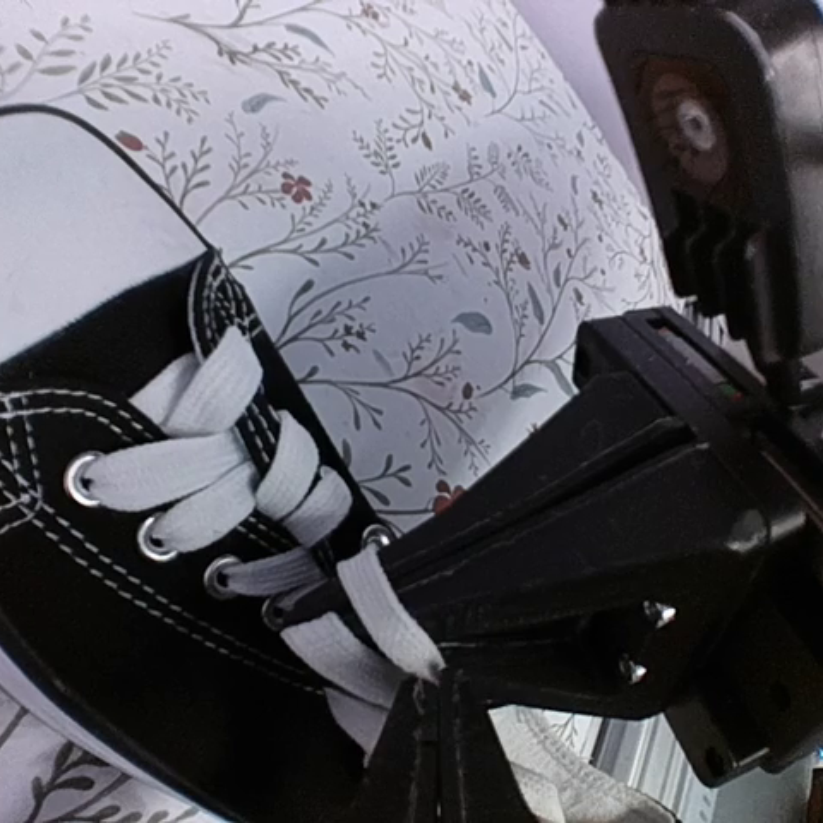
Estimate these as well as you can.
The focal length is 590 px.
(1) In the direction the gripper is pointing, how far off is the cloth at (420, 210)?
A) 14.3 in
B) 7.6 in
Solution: B
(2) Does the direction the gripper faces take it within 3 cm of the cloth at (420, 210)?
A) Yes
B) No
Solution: B
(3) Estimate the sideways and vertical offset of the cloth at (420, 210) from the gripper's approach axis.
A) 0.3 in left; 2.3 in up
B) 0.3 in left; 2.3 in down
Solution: A
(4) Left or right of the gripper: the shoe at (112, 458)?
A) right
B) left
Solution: B
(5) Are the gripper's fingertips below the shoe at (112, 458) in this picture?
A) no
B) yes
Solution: B
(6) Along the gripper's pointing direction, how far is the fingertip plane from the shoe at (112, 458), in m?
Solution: 0.009 m
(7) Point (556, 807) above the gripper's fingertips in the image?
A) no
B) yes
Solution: A
